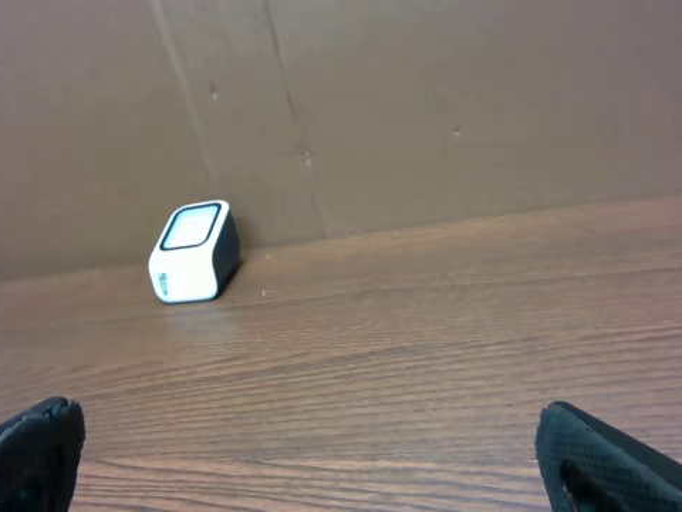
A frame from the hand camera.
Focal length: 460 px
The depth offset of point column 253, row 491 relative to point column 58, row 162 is -38.3cm.
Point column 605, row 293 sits 42.0cm from the camera.
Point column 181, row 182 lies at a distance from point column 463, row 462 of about 54.2cm.
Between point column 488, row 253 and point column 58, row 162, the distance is 63.9cm.
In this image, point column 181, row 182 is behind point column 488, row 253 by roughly 13.7cm.
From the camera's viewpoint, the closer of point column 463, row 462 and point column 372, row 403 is point column 463, row 462.
